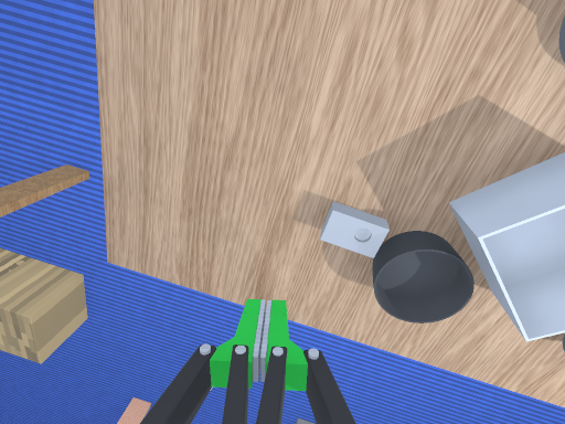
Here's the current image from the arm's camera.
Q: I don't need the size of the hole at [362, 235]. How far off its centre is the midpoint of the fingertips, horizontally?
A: 8 centimetres.
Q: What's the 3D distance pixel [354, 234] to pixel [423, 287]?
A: 11 centimetres.
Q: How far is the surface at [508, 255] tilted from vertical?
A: 90°.
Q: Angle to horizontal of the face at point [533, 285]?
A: 90°.
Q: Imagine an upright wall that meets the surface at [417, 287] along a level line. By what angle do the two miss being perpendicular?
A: 0°.
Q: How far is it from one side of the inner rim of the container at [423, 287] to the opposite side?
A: 9 centimetres.
